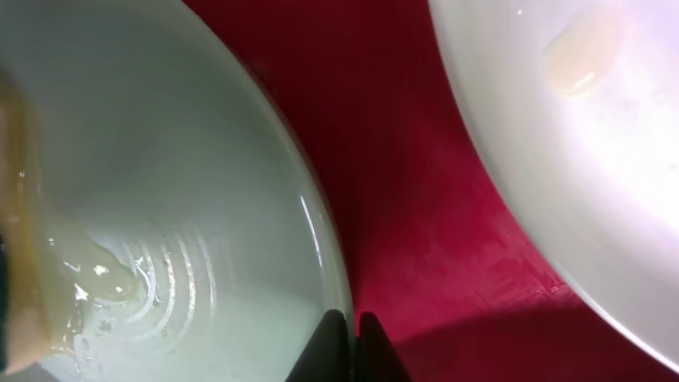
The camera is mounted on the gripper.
What is the depth value of the surface at (105, 310)? No need to be exact. Reply in plain English. -> Looks like 0.14 meters.
Which one's nearer, the surface at (282, 274) or the surface at (437, 48)? Reply in plain English. -> The surface at (437, 48) is closest.
From where this photo was taken, how far away is the surface at (559, 296)? No need to be exact. Reply in plain English. -> Approximately 0.09 meters.
what's the real distance the surface at (559, 296) to the surface at (164, 192)
No need to be exact. Reply in plain English. -> It comes to 0.11 meters.
Which one's further back, the surface at (340, 277) or the surface at (84, 209)? Reply in plain English. -> The surface at (84, 209) sits farther back.
the camera and the surface at (164, 192) less than 0.3 meters apart? -> Yep.
